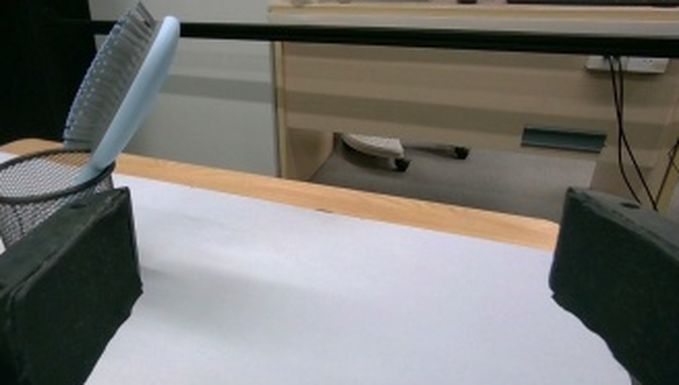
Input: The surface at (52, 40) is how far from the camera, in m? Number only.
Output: 1.380
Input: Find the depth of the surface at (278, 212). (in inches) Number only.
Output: 18.0
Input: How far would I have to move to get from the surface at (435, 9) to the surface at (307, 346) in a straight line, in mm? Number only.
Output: 1199
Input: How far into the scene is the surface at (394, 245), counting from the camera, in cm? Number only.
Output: 40.9
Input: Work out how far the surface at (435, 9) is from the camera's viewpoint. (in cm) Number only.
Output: 128.1
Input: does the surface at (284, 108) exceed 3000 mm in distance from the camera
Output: no
